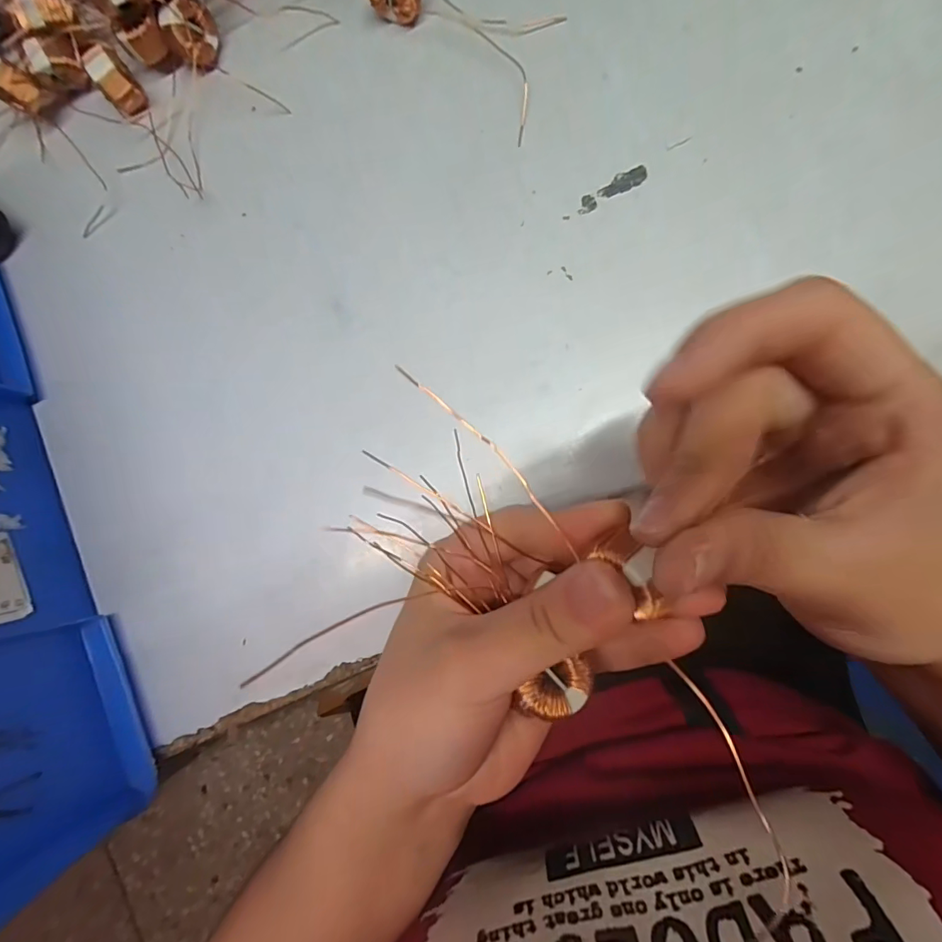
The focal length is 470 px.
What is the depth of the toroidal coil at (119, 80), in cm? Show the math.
Edge pixels: (89, 47), (140, 114)
Physical size ≈ 4.1 cm
Size in pixels = √((140 - 89)² + (114 - 47)²) = 84 px
Distance from the camera = focal length × physical size / size in pixels = 470 × 4.1 / 84 = 22.9 cm
